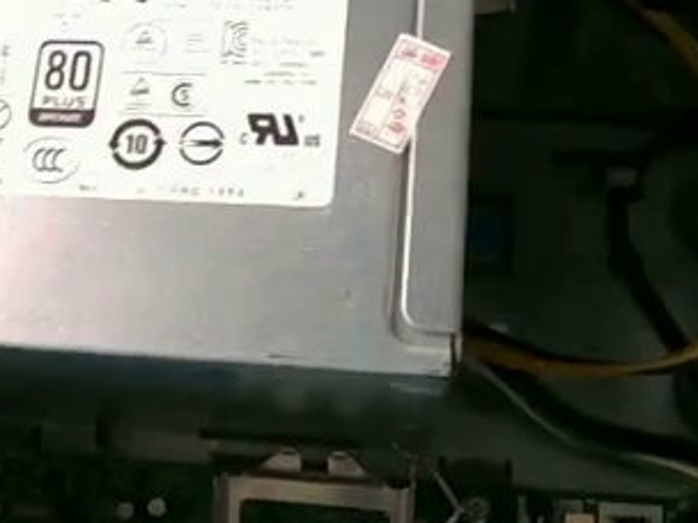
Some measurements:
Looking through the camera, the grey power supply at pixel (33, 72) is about 11.8 centimetres away.
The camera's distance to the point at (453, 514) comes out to 22.0 centimetres.
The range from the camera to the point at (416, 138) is 11.2 centimetres.
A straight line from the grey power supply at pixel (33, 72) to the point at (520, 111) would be 17.8 centimetres long.
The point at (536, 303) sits 26.0 centimetres from the camera.
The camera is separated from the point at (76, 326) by 10.9 centimetres.
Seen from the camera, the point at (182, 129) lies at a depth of 11.5 centimetres.
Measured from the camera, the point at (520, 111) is 26.9 centimetres away.
